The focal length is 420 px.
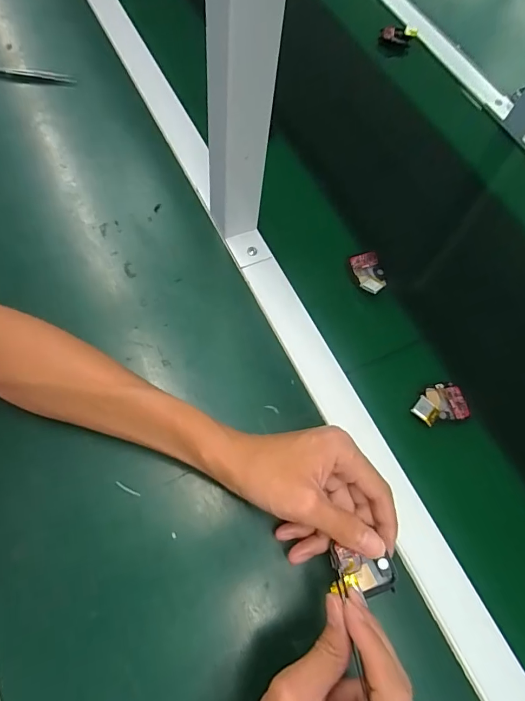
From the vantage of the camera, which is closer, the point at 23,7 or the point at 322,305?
the point at 322,305

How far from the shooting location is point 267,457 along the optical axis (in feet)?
0.977

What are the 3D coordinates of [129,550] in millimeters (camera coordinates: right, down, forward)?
(-103, 154, 323)

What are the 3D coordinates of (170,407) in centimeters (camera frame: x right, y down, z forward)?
(-6.9, 4.3, 31.4)

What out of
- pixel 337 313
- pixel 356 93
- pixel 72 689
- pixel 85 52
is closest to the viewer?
pixel 72 689

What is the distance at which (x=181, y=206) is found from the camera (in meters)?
0.461

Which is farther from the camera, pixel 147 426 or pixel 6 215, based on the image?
pixel 6 215

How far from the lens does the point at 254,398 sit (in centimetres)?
37.8

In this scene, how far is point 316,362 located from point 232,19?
273 millimetres

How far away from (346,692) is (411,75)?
0.777 meters

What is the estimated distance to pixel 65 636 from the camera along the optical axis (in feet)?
0.975

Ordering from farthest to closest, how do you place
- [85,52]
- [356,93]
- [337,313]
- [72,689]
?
[356,93] > [85,52] > [337,313] > [72,689]

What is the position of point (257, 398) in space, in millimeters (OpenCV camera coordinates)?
(-5, 43, 379)

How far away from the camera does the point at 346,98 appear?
0.656 metres

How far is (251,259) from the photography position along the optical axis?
443mm

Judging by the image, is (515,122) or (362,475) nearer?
(362,475)

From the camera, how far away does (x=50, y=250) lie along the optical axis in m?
0.426

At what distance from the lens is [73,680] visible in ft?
0.947

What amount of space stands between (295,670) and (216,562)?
10.4 centimetres

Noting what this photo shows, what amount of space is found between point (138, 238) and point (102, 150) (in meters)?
0.124

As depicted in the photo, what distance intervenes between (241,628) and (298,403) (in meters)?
0.181

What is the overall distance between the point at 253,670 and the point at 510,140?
0.693 metres

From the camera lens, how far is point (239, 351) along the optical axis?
401 millimetres
